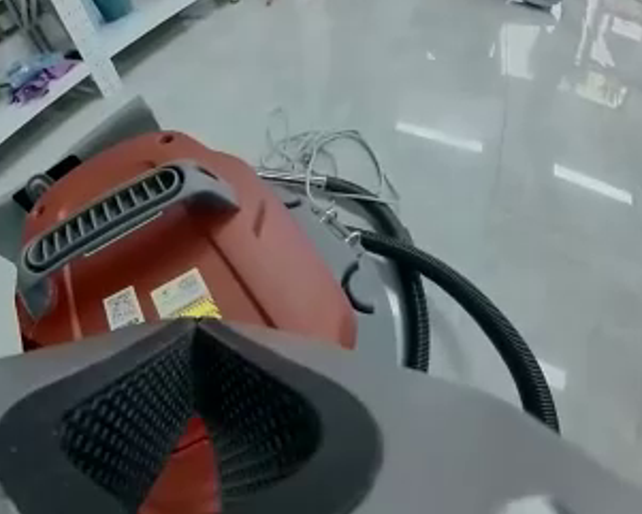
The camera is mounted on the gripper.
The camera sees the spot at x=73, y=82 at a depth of 82.4 cm.
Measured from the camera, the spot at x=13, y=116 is 69.2 cm away.
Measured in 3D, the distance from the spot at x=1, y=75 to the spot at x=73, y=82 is 60.6 cm.
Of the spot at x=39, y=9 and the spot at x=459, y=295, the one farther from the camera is the spot at x=39, y=9.
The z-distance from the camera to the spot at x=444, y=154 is 77.5 cm.
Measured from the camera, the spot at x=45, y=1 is 78.3 cm away.
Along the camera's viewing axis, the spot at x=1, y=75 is 84.3 cm out.
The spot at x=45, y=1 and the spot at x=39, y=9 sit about 6.8 cm from each other.
